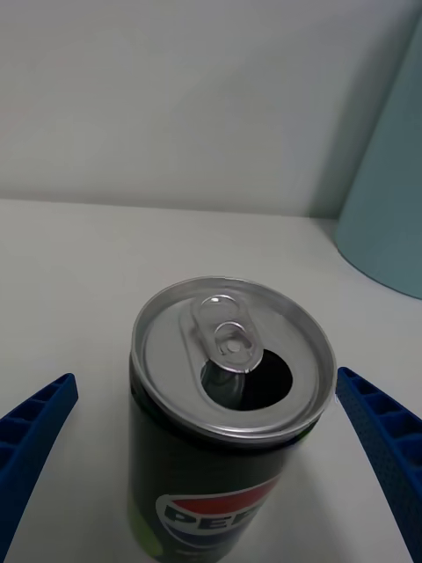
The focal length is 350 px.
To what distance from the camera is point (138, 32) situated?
10.82 inches

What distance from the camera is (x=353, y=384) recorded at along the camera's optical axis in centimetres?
12.9

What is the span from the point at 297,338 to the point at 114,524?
0.367 ft

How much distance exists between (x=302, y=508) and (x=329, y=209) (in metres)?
0.33

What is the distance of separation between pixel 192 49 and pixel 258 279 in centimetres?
20.0

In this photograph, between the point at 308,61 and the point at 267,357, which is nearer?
the point at 267,357

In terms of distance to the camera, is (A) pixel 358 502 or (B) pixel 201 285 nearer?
(B) pixel 201 285

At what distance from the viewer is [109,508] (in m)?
0.14

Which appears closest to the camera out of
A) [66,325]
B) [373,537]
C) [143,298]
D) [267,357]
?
[267,357]

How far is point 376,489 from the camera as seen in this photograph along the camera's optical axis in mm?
165

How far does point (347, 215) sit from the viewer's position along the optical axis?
1.111ft

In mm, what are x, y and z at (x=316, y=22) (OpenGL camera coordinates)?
(90, 219, -287)

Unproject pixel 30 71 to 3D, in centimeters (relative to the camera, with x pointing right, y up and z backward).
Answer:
(-14.7, 17.3, -28.0)

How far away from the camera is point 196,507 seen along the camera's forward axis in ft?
0.30

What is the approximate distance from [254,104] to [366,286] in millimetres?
196

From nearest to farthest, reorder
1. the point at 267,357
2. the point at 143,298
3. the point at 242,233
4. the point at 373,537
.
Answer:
the point at 267,357 → the point at 373,537 → the point at 143,298 → the point at 242,233

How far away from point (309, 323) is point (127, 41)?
28.9 cm

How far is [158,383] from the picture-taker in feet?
0.26

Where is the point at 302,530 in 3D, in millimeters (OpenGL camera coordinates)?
(40, -106, -146)

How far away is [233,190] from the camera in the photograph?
37.0cm

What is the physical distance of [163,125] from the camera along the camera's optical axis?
320mm

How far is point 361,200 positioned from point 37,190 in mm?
312
